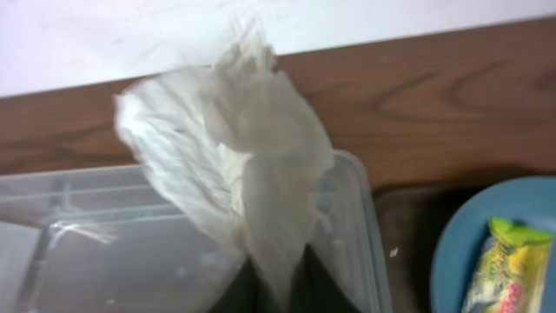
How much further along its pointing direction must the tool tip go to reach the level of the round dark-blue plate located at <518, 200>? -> Close to 0.13 metres.
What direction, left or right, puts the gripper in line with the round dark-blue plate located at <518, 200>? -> Confirmed: right.
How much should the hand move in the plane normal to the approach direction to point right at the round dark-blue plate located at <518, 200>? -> Move the gripper 0.20 metres right and 0.06 metres down.
